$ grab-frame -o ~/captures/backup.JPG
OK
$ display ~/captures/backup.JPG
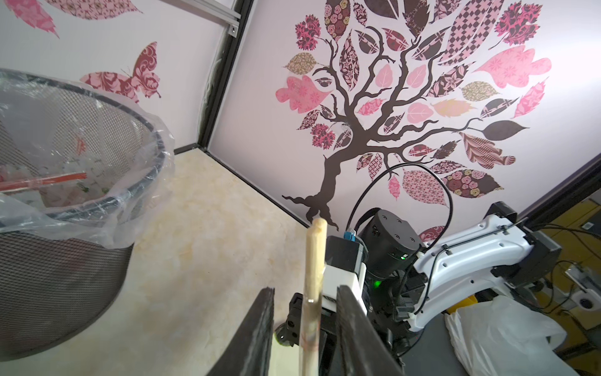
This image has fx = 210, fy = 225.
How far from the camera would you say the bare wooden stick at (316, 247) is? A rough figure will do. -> About 0.09 m.
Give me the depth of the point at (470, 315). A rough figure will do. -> Its depth is about 0.69 m.
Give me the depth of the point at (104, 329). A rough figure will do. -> The depth is 0.33 m.
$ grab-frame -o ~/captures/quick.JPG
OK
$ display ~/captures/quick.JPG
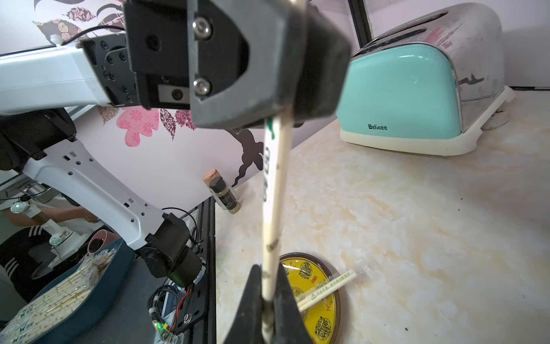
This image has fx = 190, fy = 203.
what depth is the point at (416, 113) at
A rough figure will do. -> That's 0.33 m.
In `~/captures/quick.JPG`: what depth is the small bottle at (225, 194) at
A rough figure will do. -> Estimated at 0.53 m.
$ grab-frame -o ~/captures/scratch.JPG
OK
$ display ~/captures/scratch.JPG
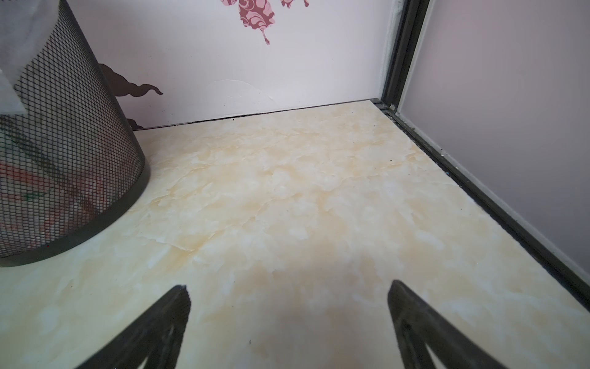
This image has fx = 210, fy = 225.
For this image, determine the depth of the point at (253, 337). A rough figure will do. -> 0.16 m.
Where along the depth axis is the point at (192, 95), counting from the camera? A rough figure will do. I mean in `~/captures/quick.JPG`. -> 0.09 m, roughly.
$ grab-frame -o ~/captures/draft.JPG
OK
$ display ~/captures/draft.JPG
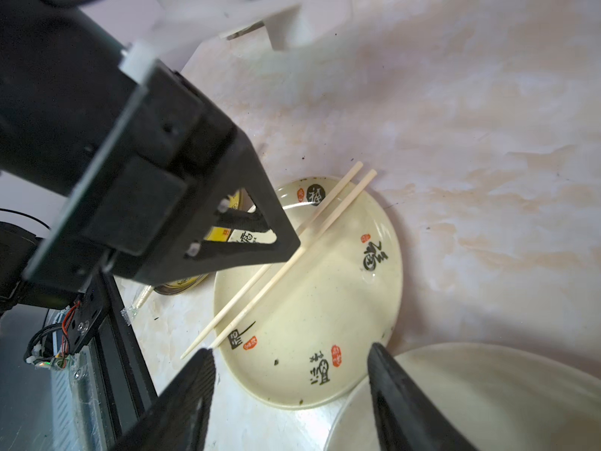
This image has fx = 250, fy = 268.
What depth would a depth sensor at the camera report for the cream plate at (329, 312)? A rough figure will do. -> Roughly 0.17 m from the viewpoint.
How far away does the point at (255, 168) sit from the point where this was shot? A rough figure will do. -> Its depth is about 0.10 m.
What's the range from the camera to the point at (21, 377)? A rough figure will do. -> Roughly 0.37 m from the viewpoint.
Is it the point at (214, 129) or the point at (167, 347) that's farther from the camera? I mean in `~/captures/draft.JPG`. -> The point at (167, 347) is the farther one.
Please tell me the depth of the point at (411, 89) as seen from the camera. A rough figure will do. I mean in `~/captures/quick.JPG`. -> Roughly 0.32 m.
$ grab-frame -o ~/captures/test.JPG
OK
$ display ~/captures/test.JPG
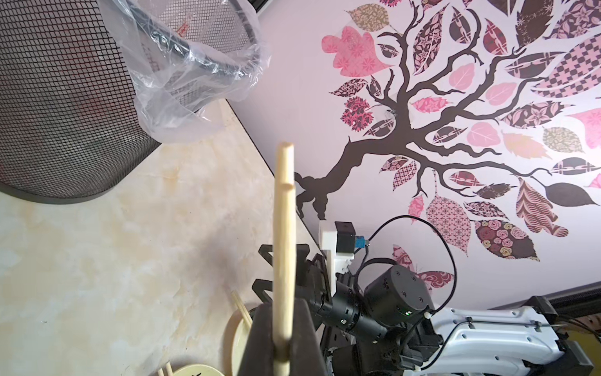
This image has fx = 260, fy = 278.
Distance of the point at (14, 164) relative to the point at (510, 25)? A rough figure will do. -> Just about 0.86 m.
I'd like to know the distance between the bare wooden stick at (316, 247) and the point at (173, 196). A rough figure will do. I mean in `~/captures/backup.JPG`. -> roughly 0.60 m
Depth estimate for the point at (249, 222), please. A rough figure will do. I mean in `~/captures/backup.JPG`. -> The camera is 0.64 m from the point at (249, 222).
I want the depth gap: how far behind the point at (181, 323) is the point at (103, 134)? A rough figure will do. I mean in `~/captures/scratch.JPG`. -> I'd say 0.13 m.
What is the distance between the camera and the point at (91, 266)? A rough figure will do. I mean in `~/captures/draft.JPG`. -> It's about 0.08 m away.
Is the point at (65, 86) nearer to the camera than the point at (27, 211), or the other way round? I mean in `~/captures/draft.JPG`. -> The point at (65, 86) is nearer.
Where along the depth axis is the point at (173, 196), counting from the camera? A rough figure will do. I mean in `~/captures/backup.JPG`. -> It's 0.57 m away.
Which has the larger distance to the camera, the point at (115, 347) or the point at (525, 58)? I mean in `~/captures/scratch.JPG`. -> The farther one is the point at (525, 58).
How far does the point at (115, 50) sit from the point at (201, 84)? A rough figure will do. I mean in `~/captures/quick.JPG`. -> My estimate is 0.15 m.
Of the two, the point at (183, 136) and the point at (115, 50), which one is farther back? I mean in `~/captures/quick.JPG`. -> The point at (183, 136), it's more distant.
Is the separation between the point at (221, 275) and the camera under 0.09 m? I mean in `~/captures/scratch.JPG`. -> No
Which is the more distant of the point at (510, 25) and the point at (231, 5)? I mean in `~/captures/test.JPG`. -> My answer is the point at (510, 25).
